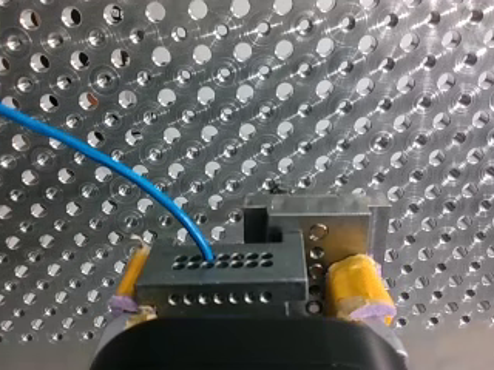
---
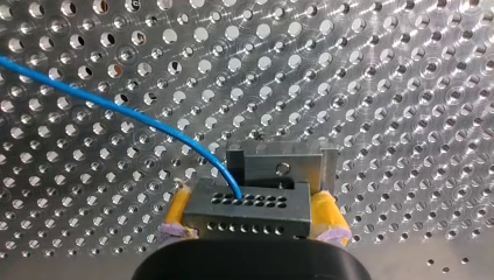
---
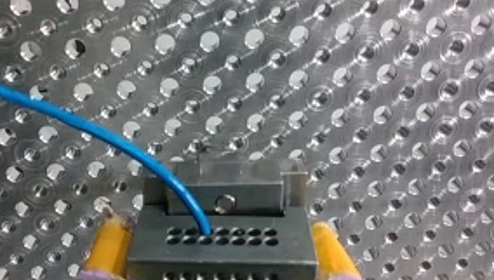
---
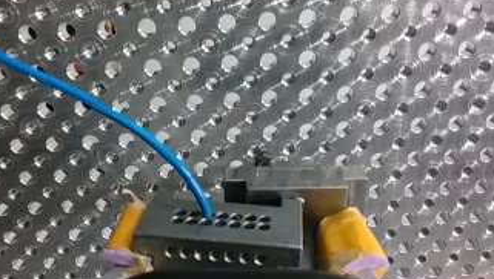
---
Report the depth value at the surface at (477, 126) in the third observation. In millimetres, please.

Maybe 267 mm.

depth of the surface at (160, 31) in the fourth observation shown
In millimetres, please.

Maybe 235 mm.

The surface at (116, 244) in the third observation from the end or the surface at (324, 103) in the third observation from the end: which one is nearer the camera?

Looks like the surface at (324, 103) in the third observation from the end.

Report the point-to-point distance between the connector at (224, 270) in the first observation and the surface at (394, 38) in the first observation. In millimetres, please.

Estimated: 165 mm.

